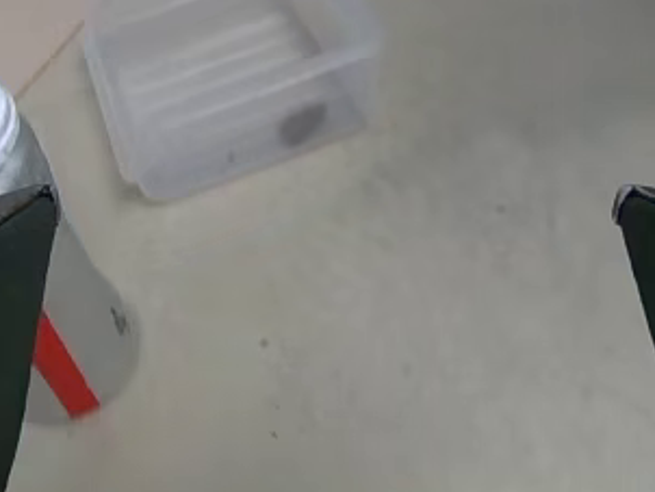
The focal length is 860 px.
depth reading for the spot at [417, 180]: 12 inches
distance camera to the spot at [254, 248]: 12 inches
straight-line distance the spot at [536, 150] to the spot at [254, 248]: 4 inches
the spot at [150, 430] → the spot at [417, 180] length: 5 inches
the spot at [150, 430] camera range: 10 inches
